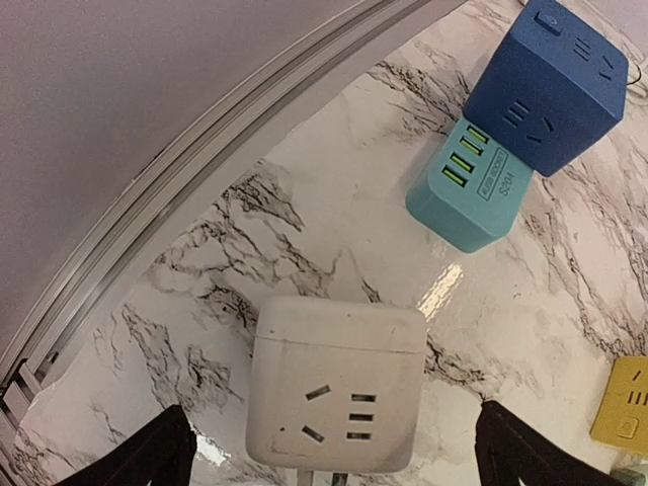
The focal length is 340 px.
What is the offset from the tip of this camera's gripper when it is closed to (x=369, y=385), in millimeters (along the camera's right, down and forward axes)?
(11, -11, 7)

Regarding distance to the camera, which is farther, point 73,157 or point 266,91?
point 266,91

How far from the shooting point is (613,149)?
0.207m

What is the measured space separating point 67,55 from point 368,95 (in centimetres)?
16.6

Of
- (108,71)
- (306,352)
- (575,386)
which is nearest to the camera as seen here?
(306,352)

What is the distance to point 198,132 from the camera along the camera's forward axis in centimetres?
21.1

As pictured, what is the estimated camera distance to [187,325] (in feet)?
0.503

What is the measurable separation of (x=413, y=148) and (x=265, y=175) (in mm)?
84

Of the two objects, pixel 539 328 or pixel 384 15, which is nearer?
pixel 539 328

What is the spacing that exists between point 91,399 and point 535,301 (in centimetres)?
25.1

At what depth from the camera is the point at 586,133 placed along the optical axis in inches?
4.38

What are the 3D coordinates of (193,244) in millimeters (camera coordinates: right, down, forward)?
(-68, -3, 162)

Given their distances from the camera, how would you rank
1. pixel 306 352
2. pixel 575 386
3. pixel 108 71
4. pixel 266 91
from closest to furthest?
pixel 306 352 → pixel 108 71 → pixel 575 386 → pixel 266 91

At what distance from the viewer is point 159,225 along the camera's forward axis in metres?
0.165

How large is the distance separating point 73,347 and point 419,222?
20.0 cm

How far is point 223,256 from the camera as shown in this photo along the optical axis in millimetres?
162

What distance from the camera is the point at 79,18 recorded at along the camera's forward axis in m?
0.099

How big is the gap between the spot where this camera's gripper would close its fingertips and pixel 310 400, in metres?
0.011

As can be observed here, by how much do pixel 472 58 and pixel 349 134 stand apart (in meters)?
0.123

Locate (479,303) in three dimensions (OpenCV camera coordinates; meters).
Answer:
(0.079, 0.028, 0.168)

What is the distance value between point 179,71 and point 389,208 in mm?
152

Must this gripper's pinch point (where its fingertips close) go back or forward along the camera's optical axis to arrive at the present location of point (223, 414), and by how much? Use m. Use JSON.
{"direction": "forward", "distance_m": 0.052}

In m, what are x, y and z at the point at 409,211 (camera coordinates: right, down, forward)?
(0.041, -0.020, 0.174)

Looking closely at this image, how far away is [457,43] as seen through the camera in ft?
0.694

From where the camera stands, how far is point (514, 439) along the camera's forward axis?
0.068 meters

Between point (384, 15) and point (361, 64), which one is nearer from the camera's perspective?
point (361, 64)

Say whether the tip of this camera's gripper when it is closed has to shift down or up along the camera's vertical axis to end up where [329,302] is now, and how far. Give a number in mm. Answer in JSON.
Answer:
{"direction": "up", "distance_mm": 37}
